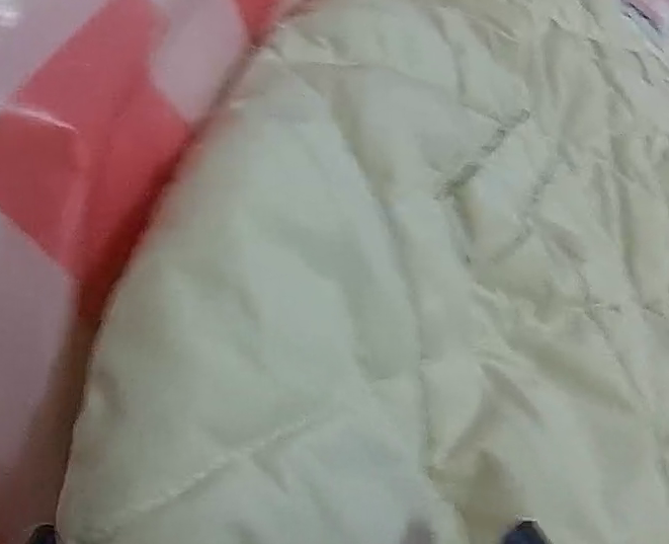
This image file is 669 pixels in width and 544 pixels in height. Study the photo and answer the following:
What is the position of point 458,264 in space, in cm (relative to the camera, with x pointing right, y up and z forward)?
(3.7, 0.3, 18.5)

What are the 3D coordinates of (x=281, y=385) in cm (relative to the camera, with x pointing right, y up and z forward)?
(-1.0, -2.2, 12.1)

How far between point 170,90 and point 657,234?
0.243 m

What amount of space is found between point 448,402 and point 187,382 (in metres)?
0.081

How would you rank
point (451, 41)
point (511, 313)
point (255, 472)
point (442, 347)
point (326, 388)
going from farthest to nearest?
1. point (451, 41)
2. point (511, 313)
3. point (442, 347)
4. point (326, 388)
5. point (255, 472)

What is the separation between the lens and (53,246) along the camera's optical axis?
0.121 meters

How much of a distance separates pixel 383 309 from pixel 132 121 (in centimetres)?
7.5

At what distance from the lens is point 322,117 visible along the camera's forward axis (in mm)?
162

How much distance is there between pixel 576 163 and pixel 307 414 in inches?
7.85

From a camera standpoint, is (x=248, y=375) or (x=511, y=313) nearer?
(x=248, y=375)

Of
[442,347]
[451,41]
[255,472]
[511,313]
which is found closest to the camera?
[255,472]

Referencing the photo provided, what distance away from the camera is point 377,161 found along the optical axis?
0.168 metres

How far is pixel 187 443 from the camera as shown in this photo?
0.338 feet

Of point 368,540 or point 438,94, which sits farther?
point 438,94

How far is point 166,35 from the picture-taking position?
0.486ft

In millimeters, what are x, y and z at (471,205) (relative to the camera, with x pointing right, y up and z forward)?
(44, 22, 199)

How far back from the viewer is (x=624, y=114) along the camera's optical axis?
1.073 ft

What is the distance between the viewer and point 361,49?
0.633 ft

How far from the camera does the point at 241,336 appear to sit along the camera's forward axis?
118mm

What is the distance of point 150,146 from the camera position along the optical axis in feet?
0.475

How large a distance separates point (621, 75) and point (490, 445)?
0.303 m

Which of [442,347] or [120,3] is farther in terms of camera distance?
[442,347]

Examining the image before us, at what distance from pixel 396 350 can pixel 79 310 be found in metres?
0.075
